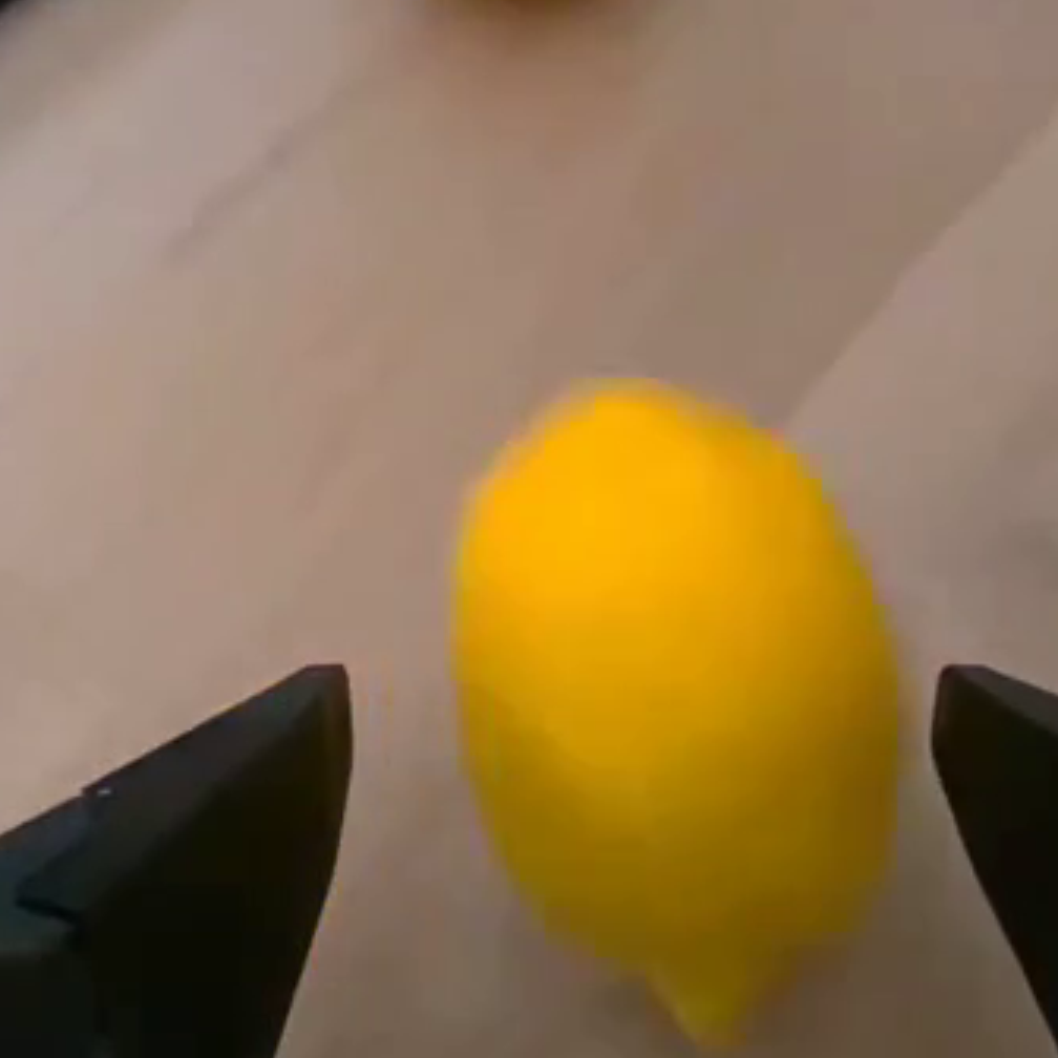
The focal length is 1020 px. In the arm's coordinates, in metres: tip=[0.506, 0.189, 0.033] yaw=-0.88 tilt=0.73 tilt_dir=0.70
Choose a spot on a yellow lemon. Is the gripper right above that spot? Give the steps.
Yellow lemon: at (675, 656)
Going straight down, the gripper lands at: (647, 730)
Error right in the image ≈ 0.002 m
Error up in the image ≈ 0.002 m
Image right, in the arm's axes = (cos(yaw), sin(yaw)) = (cos(-0.88), sin(-0.88)) = (0.637, -0.771)
Image up, in the arm's axes = (-sin(yaw), cos(yaw)) = (0.771, 0.637)
Move = error right × image right + error up × image up = 0.002 × (0.637, -0.771) + 0.002 × (0.771, 0.637) = (0.003, 0.000) m
New position = tip + move = (0.506, 0.189) + (0.003, 0.000) = (0.509, 0.189) m
Distance to move = √(0.003² + 0.000²) = 0.003 m
Lined up (within 0.02 m)? 0.003 < 0.02, so yes
